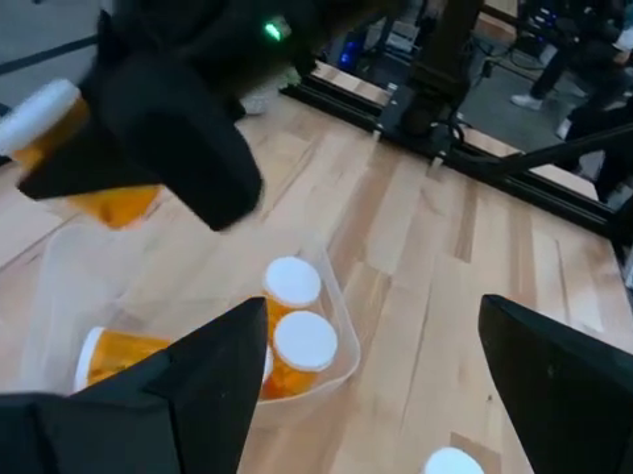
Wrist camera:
**Which lies at the greater depth: the point at (342, 137) or the point at (98, 167)?**
the point at (342, 137)

**Estimate the distance from the camera to the point at (49, 349).**
about 319mm

**What depth does the camera see the point at (430, 418) at?**
about 358mm

**How far back from the lens is the point at (474, 389)?**
about 391mm

**Is the point at (177, 109) at a shallower depth than the point at (149, 377)?**
no

